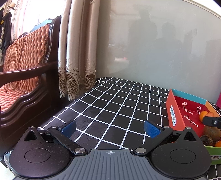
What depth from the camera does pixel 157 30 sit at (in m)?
0.401

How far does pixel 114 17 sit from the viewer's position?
1.464 ft

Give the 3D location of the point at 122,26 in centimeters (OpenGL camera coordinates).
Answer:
(6.1, 36.2, -45.5)

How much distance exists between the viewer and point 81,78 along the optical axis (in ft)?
1.807

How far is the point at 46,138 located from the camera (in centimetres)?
7.7

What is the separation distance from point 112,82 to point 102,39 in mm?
270

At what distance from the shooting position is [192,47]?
35.7 centimetres

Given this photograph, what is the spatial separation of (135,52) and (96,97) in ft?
1.092

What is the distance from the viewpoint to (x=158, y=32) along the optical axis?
0.402m

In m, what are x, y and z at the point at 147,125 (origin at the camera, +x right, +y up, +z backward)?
(0.048, -0.038, -0.124)

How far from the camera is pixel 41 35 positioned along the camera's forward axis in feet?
1.604

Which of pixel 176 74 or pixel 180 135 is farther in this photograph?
pixel 176 74

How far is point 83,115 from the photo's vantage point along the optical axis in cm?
23.4

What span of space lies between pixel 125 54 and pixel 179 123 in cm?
44.6

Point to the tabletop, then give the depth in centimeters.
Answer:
[117, 99], 31.9 centimeters

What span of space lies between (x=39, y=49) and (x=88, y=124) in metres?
0.618

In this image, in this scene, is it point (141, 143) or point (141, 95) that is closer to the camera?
point (141, 143)

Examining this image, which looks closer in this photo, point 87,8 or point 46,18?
point 87,8
